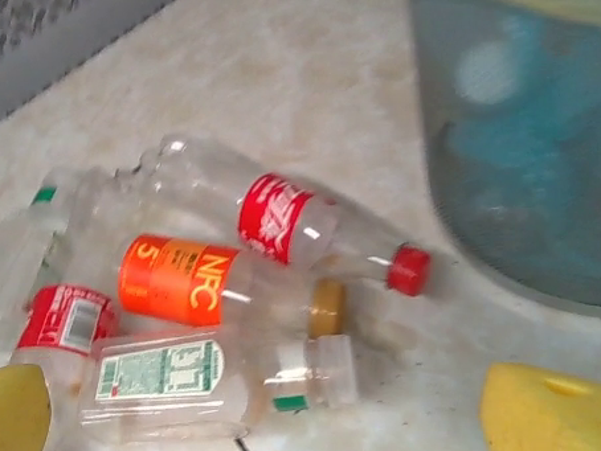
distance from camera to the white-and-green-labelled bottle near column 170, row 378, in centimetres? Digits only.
29.5
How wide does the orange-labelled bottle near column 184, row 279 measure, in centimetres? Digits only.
4.9
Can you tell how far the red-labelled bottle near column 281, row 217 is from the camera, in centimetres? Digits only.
34.8
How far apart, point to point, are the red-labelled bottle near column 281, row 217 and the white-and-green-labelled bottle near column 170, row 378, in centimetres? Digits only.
12.3
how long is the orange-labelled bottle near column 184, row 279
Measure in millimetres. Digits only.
152
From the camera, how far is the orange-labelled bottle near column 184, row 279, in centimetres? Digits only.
33.6
